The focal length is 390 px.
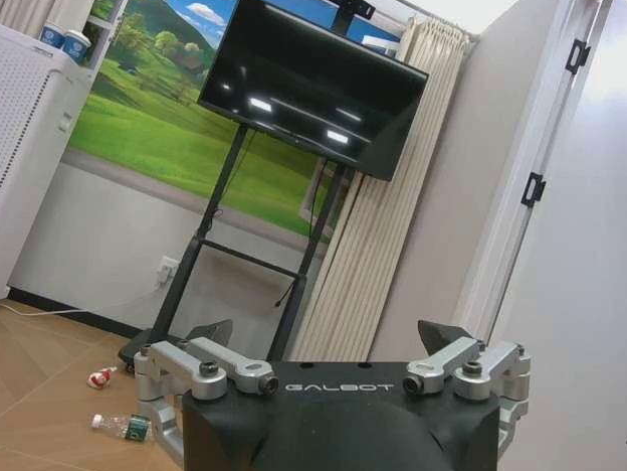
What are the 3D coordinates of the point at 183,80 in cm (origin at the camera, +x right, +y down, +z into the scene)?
(-63.7, -75.9, 189.9)

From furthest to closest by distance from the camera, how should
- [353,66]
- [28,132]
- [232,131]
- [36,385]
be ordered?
[232,131]
[353,66]
[28,132]
[36,385]

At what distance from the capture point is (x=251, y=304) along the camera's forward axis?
195.8cm

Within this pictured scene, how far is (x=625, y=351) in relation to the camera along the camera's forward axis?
4.672ft

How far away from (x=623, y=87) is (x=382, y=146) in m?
0.92

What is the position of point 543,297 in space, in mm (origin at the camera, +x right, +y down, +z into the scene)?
(816, 221, 1395)

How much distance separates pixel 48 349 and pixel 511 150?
1.85 meters

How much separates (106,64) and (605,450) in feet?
8.44

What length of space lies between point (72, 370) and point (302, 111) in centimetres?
136.3

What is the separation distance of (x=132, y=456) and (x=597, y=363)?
1.58m

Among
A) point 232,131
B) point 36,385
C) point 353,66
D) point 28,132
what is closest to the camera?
point 36,385

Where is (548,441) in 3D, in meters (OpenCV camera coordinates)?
(0.786, 0.689, 1.307)

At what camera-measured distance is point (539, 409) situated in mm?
1312

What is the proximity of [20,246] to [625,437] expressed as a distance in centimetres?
237.8

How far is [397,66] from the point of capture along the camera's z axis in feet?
5.90

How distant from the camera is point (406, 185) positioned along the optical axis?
1951 millimetres

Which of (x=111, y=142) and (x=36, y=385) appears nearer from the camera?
(x=36, y=385)

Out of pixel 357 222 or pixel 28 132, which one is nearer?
pixel 28 132

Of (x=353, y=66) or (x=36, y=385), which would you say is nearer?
(x=36, y=385)

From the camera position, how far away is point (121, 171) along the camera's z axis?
72.79 inches

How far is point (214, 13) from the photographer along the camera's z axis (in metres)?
1.92

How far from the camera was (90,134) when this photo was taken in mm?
1825

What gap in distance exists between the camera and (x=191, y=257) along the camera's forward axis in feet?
5.50
